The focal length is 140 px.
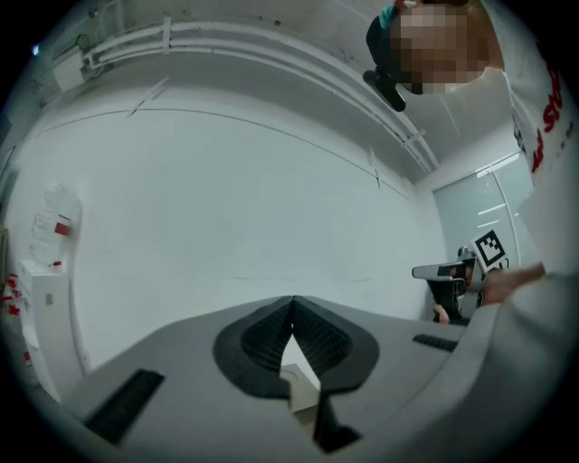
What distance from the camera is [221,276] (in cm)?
56.5

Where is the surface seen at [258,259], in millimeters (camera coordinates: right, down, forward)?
(-153, 141, 648)

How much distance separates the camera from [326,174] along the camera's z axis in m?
0.951

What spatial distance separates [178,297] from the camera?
467 millimetres

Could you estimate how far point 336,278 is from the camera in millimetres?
794

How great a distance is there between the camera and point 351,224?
3.072 feet

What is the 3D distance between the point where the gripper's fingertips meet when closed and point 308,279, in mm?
656

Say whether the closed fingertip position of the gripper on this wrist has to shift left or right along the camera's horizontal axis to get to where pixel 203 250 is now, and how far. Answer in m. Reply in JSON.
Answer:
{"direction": "left", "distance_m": 0.403}

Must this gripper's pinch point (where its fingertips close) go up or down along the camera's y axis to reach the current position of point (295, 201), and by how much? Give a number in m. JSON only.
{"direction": "up", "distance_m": 0.227}

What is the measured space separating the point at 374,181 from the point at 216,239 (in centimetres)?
144.6

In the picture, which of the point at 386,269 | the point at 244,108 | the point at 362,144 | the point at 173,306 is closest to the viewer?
the point at 173,306

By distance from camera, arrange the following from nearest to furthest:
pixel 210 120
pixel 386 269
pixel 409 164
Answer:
pixel 210 120 → pixel 386 269 → pixel 409 164

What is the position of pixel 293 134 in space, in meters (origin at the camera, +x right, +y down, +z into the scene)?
(0.030, -0.744, 0.927)

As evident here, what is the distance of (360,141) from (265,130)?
1.223 m

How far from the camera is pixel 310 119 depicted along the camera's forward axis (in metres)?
1.097

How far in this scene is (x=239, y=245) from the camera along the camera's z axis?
0.628 m

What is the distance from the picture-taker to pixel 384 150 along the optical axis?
5.274ft

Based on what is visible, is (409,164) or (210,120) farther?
(409,164)

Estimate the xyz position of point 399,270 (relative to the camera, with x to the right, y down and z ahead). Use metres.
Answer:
(1.056, 0.392, 1.079)

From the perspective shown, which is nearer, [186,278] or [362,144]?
[186,278]

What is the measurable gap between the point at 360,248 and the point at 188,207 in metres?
1.091

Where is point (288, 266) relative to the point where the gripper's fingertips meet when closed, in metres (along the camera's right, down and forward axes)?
(-0.016, 0.135, 0.588)

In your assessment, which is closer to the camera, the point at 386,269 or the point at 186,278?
the point at 186,278

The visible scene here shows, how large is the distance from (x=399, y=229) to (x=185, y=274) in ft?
5.876

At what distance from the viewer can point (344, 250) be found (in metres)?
0.860

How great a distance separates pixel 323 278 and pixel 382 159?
174.9 cm

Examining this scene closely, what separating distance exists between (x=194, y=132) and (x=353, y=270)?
137.7 centimetres
